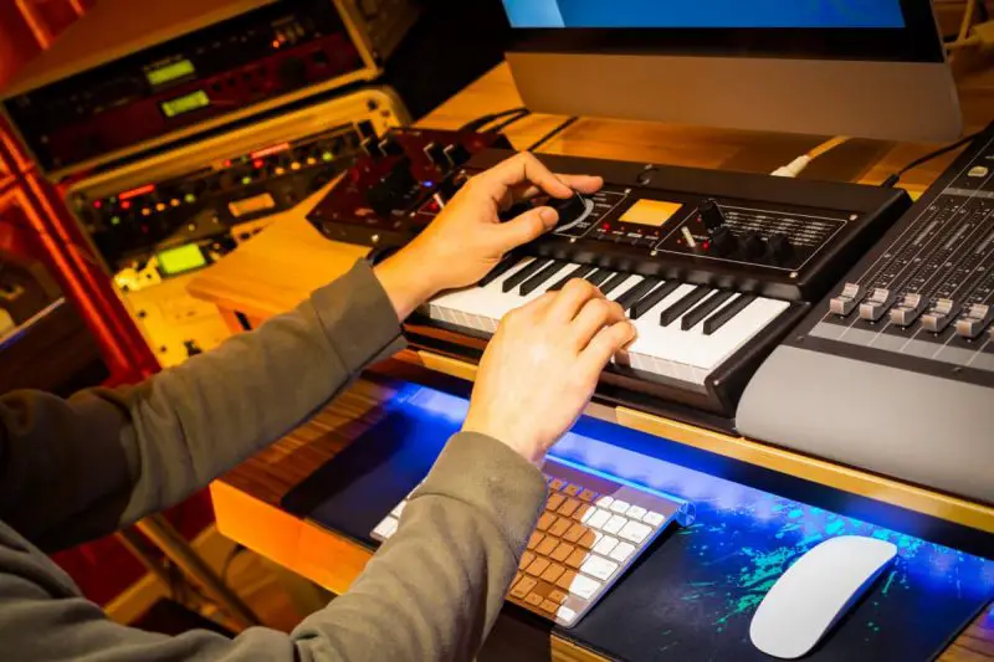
Question: Measure the computer mouse located at x=816, y=594 for me, longest side. Answer in centimetres. Round it. Write numbers in words.
Answer: ten centimetres

Question: Could you estimate how far the computer mouse located at x=816, y=594 is from the camera? Answer in centimetres. Round it. Write numbers in words.
Answer: one hundred centimetres

